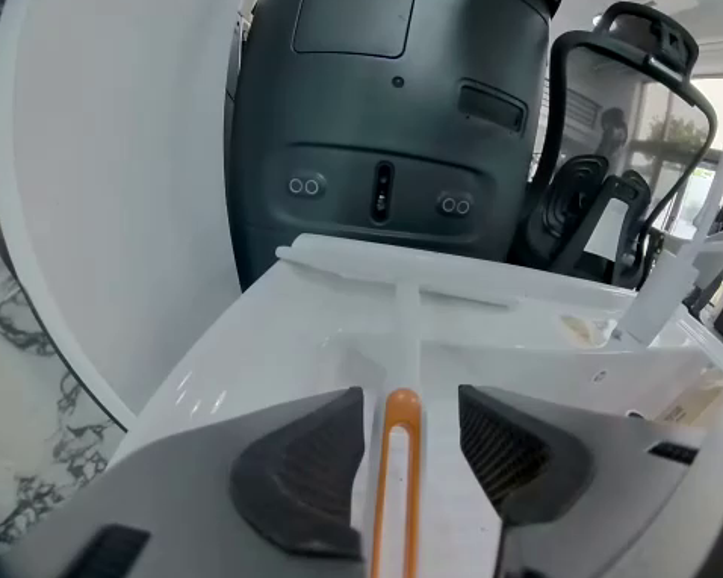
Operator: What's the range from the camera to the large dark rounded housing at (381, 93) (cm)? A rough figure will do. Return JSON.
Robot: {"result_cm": 24}
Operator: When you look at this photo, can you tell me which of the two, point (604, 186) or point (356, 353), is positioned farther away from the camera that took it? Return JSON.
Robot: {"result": "point (604, 186)"}
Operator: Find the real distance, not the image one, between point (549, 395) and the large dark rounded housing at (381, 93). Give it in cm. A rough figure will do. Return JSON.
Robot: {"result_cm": 40}
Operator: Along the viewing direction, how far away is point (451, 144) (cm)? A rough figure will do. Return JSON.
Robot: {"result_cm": 27}
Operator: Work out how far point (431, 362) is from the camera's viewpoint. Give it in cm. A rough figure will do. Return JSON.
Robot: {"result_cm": 16}
